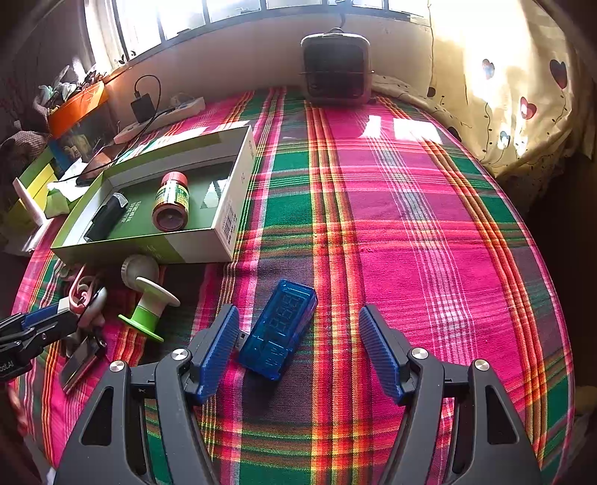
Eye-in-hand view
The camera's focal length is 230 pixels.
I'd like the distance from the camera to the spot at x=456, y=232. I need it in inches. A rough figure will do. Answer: 6
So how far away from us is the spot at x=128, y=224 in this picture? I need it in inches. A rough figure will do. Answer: 8
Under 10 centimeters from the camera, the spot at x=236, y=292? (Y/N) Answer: N
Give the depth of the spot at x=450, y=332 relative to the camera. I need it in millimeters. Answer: 109
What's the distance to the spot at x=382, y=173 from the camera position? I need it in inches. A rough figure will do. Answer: 8
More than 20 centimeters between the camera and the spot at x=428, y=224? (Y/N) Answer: N
